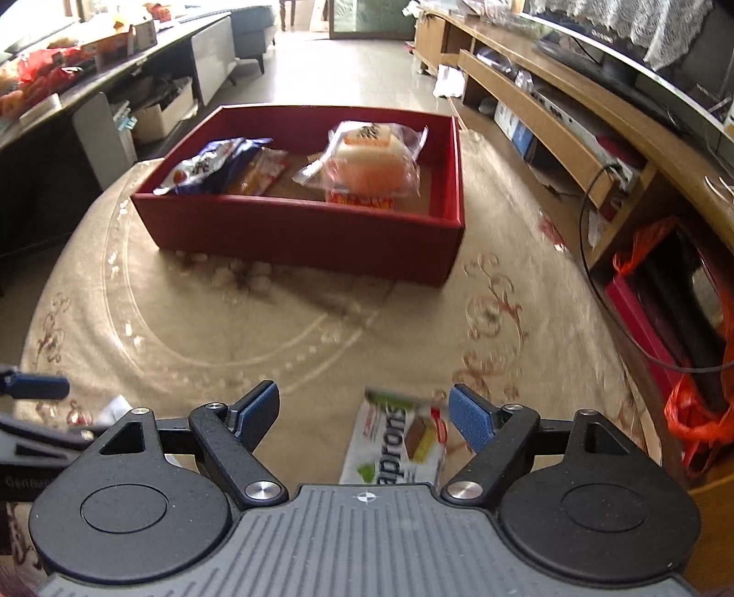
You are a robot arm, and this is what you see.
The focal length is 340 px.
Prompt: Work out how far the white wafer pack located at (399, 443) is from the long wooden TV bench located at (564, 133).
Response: 20.7 inches.

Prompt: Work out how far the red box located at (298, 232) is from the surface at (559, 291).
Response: 9.2 inches.

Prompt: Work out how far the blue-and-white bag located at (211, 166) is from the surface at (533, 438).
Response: 11.6 inches.

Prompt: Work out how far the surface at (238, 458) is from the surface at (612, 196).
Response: 20.4 inches.

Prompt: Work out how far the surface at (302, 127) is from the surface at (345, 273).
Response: 7.9 inches.

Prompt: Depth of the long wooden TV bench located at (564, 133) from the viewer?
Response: 16.9 inches.

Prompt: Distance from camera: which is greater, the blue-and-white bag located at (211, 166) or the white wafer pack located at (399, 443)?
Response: The blue-and-white bag.

